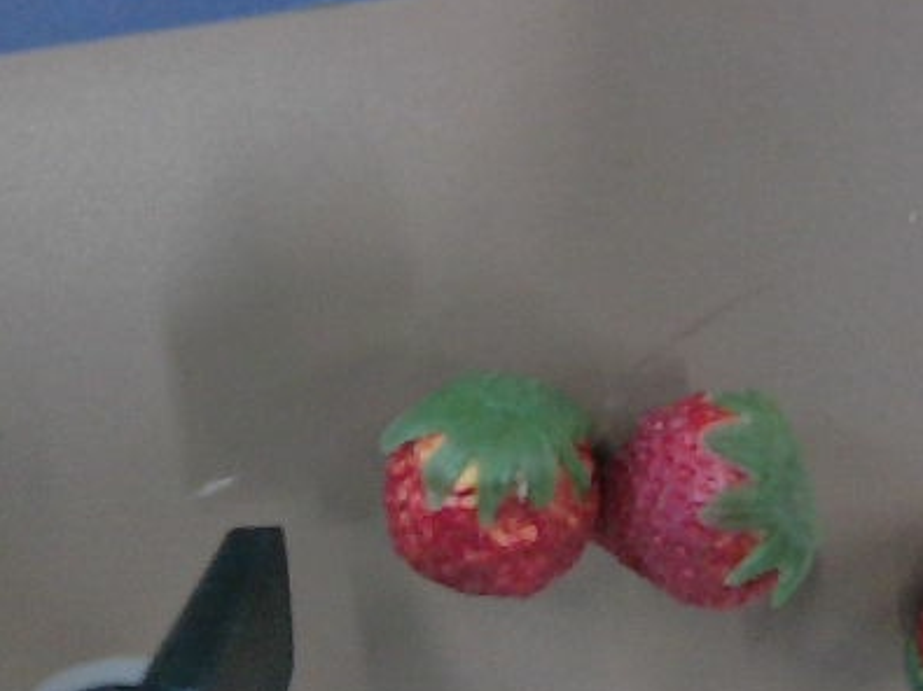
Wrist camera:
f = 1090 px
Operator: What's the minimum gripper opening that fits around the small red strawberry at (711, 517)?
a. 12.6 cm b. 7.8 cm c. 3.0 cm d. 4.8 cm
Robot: c
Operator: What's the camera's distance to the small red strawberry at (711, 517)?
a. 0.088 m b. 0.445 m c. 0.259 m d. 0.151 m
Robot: d
